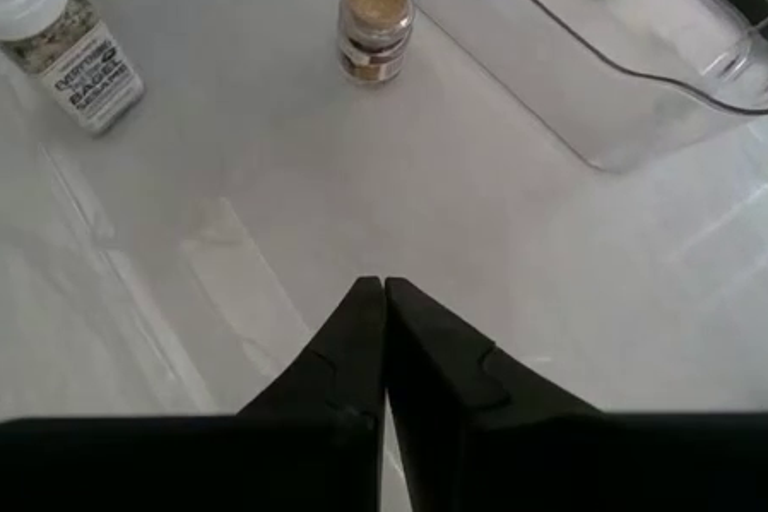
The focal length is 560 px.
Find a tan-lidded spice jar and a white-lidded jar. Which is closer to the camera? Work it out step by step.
Tan-lidded spice jar: pixel (377, 4), depth ≈ 28.1 cm
White-lidded jar: pixel (26, 9), depth ≈ 22.2 cm
Comparison: 22.2 < 28.1
Closer: white-lidded jar
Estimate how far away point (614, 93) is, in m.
0.335
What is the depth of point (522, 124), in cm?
32.9
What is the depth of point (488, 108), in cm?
33.1
